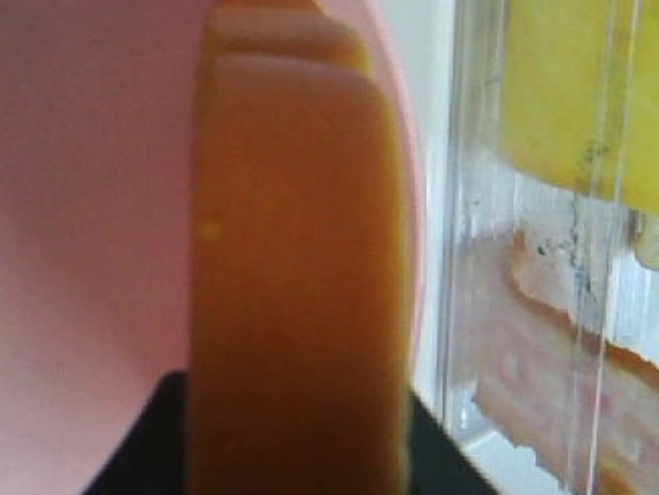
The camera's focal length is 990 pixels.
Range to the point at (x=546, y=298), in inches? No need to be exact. 10 inches.
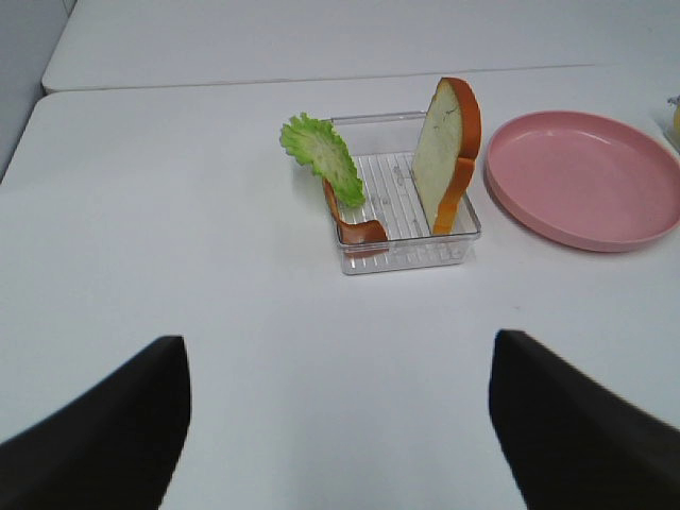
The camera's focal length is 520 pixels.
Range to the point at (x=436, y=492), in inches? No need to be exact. 15 inches.
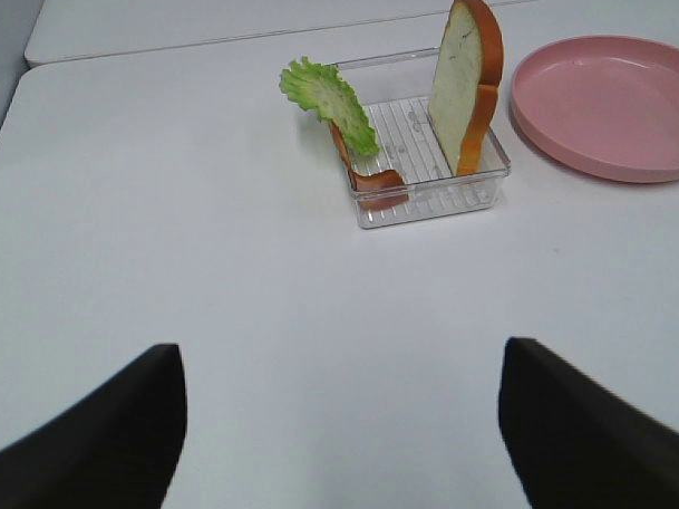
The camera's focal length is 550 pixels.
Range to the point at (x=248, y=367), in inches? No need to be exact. 16 inches.
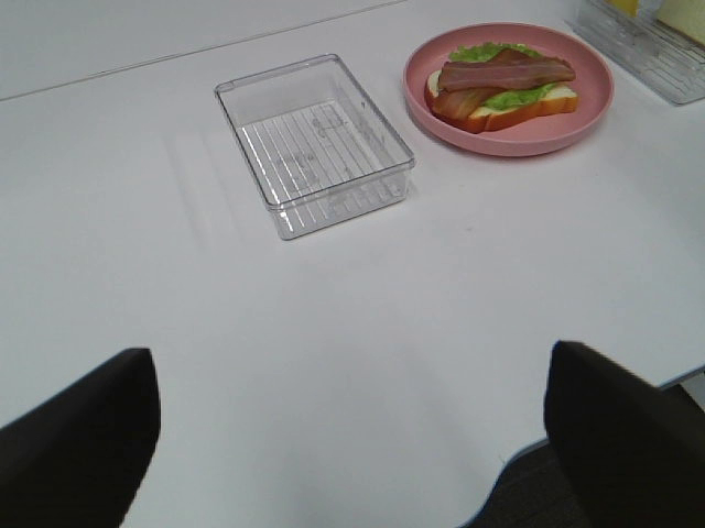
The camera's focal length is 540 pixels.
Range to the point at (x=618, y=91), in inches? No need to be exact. 23 inches.
